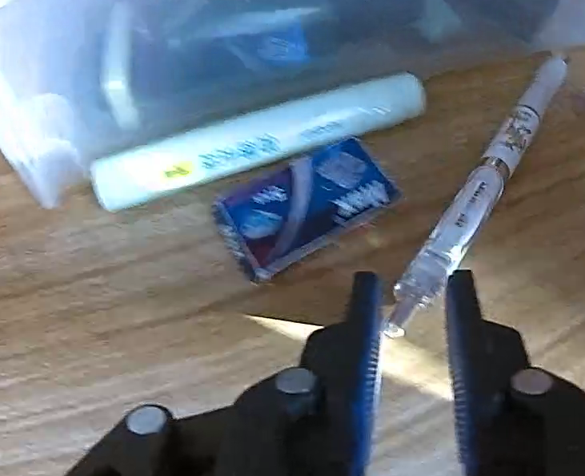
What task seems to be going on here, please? Picking up a pen.
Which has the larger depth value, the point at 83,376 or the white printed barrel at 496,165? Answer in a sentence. The white printed barrel at 496,165 sits farther back.
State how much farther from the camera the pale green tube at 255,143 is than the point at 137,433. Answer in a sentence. The pale green tube at 255,143 is farther by 6.7 centimetres.
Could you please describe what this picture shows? A black gripper is over a wooden surface near a pen, a small dark blue box and a pale tube-shaped item, with a translucent plastic container behind them.
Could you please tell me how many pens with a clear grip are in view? Just one.
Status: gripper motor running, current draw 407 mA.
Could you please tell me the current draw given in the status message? The current draw is 407 mA.
